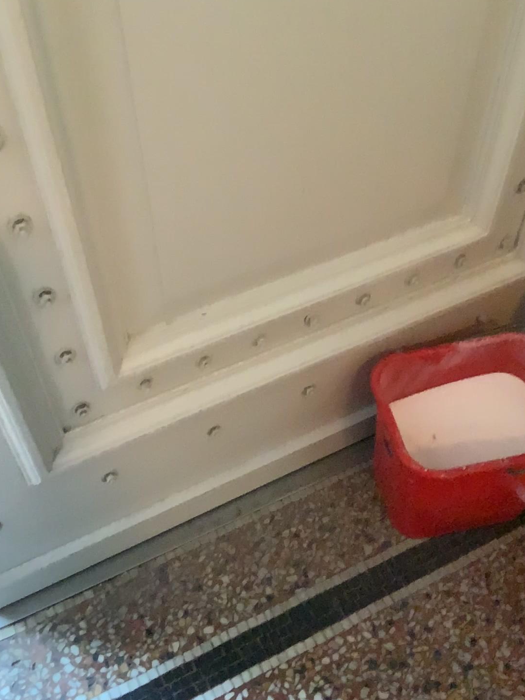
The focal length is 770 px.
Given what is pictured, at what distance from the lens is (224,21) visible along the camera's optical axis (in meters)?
0.75

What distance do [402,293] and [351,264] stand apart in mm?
145

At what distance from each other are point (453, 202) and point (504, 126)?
0.14 m

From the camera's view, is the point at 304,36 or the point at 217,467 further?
the point at 217,467

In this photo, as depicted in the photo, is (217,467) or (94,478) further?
(217,467)

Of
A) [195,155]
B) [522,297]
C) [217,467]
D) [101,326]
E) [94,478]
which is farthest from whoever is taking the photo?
[522,297]

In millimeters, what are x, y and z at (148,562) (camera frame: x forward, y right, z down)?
(1304, -193, 359)

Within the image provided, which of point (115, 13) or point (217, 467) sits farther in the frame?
point (217, 467)

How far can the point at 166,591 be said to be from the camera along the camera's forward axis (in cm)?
127

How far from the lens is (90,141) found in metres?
0.78

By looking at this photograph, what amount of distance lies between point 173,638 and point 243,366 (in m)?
0.46

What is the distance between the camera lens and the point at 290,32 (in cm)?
79

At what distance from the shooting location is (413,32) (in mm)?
864

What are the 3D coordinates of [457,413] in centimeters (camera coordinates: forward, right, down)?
(130, 33, 11)

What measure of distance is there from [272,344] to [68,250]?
1.32 ft

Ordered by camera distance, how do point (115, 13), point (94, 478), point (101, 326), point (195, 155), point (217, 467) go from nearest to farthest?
1. point (115, 13)
2. point (195, 155)
3. point (101, 326)
4. point (94, 478)
5. point (217, 467)

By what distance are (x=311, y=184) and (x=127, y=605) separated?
0.74 meters

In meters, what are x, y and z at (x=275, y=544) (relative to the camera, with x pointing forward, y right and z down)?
(1.32, 0.02, 0.33)

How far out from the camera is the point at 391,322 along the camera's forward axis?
1.22m

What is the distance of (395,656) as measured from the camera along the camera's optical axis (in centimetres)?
119

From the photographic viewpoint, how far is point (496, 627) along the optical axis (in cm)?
122

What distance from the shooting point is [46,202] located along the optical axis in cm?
78

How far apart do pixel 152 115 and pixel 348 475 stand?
2.68 ft
